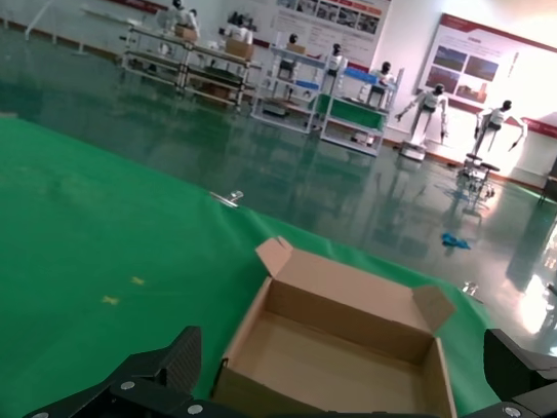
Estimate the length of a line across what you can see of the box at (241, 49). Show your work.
True size ~ 34.0 cm
Edge pixels: (226, 45), (252, 53)
Size in the image = sqrt((252 - 226)**2 + (53 - 45)**2) = 27 px
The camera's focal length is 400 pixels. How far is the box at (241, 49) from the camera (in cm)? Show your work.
Depth = focal length * true size / size in the image = 400 * 34.0 / 27 = 503.7 cm
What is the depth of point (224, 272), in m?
0.60
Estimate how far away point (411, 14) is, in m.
5.42
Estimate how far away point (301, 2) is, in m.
5.43
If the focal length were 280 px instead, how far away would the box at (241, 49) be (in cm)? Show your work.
Depth = focal length * true size / size in the image = 280 * 34.0 / 27 = 352.6 cm
